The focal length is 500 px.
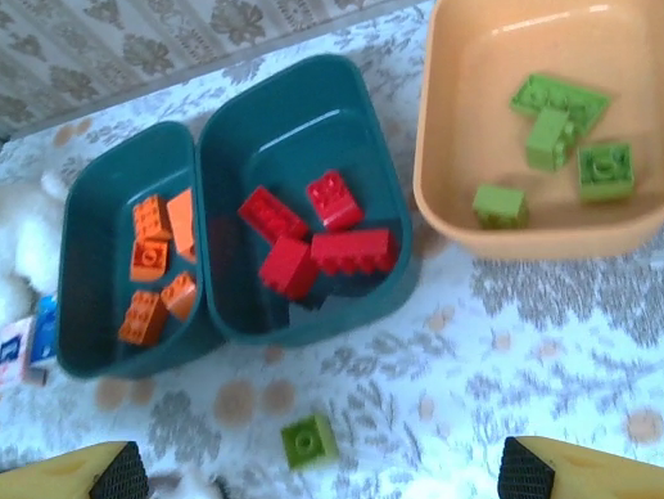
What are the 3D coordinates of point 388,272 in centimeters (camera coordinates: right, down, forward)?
(4.4, 1.8, 39.4)

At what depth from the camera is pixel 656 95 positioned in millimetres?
356

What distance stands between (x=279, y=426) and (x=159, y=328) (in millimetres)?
160

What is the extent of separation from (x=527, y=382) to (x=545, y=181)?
0.147 m

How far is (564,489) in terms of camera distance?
72 millimetres

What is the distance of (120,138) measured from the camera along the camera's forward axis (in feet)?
2.090

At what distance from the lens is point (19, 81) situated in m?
0.709

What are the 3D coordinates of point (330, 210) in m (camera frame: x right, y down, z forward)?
(-0.001, -0.033, 0.424)

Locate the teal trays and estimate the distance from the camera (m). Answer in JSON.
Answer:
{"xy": [288, 130], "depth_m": 0.499}

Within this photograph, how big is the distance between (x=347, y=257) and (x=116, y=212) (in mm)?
308

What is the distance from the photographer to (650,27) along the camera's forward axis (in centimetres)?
37.3

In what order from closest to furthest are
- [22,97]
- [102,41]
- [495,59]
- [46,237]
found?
[495,59], [46,237], [102,41], [22,97]

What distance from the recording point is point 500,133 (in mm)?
405

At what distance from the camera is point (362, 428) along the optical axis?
357 millimetres

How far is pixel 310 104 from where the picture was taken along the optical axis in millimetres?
480

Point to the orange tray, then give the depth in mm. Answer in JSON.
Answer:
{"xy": [442, 156], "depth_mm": 390}

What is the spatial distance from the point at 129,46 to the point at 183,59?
68mm

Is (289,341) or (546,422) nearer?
(546,422)

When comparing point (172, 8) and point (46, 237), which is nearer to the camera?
point (46, 237)
